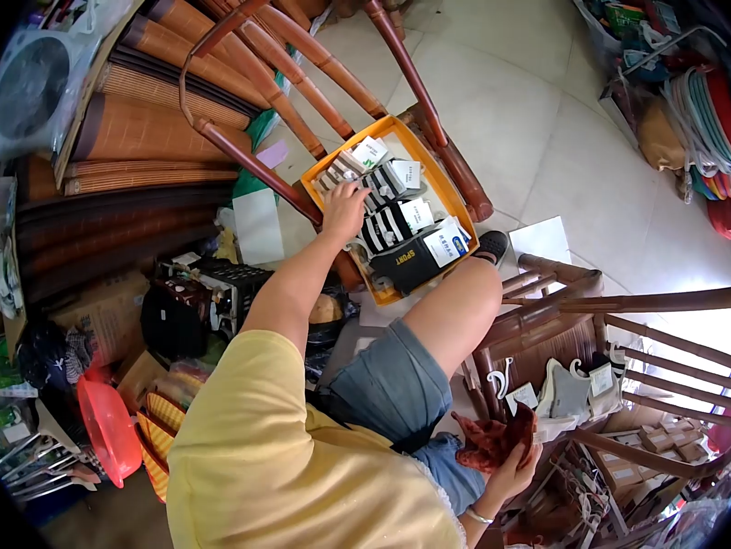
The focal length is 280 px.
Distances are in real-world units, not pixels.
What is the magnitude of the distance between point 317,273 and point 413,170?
33.0cm

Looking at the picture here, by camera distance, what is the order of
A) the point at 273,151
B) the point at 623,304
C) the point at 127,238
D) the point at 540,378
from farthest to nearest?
the point at 273,151
the point at 127,238
the point at 540,378
the point at 623,304

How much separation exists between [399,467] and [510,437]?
0.772ft

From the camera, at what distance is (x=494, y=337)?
1.626 ft

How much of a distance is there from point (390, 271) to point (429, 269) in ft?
0.259

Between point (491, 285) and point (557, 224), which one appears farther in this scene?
point (557, 224)

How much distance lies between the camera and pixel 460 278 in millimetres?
441

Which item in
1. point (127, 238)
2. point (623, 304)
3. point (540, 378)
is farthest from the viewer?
point (127, 238)

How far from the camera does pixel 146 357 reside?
0.655 metres

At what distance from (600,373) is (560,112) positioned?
35.38 inches

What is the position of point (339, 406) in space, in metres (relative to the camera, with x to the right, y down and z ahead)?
(-0.047, 0.231, 0.454)

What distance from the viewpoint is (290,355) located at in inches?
10.24

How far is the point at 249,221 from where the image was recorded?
3.375 ft

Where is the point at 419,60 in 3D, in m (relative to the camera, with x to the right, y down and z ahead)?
(0.202, -0.828, 0.839)

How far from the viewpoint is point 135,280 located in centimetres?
70.4

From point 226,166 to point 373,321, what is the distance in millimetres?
844

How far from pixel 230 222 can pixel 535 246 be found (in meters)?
1.160

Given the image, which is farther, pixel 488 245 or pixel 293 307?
pixel 488 245

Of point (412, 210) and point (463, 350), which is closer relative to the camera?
point (463, 350)

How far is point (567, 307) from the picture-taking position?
417mm

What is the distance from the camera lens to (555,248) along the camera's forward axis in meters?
0.807

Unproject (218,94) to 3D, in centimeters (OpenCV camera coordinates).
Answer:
(-53.1, -62.9, 74.2)

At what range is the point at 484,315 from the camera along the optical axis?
44.1 centimetres
